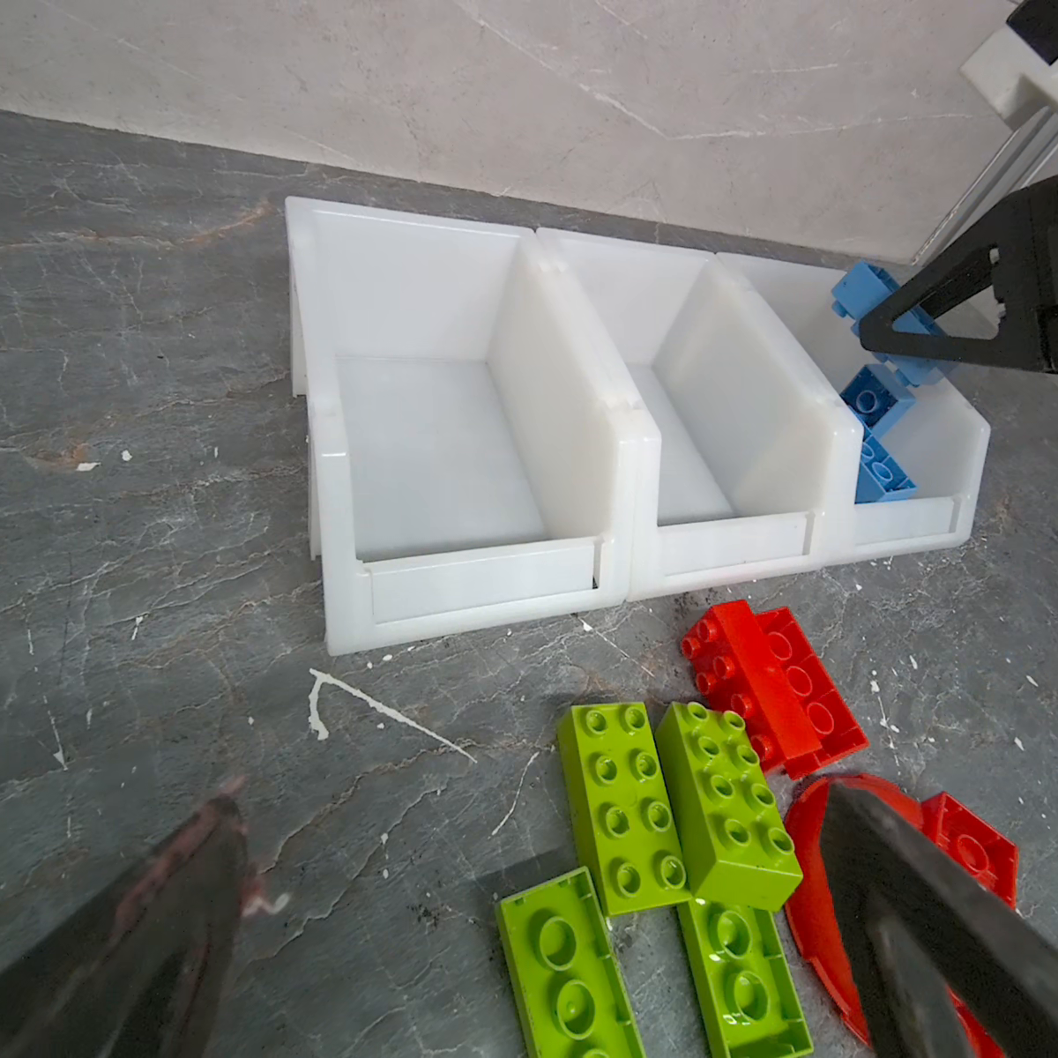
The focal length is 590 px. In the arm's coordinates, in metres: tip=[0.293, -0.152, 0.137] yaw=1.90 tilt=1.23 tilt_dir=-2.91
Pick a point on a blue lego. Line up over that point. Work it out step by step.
Blue lego: at (881, 482)
Going straight down, the gripper lands at: (425, 967)
Offset right in the picture: about 0.225 m
Offset up in the picture: about 0.210 m
Picture right, in the arm's axes = (cos(yaw), sin(yaw)) = (cos(1.90), sin(1.90)) = (-0.323, 0.946)
Picture up, in the arm's axes = (-sin(yaw), cos(yaw)) = (-0.946, -0.323)
Move = offset right * picture right + offset up * picture up = 0.225 * (-0.323, 0.946) + 0.210 * (-0.946, -0.323) = (-0.271, 0.145) m
New position = tip + move = (0.293, -0.152) + (-0.271, 0.145) = (0.022, -0.007) m
Length of the move = sqrt((-0.271)^2 + 0.145^2) = 0.307 m
Lined up before the move (within 0.02 m)? 0.307 >= 0.02, so no
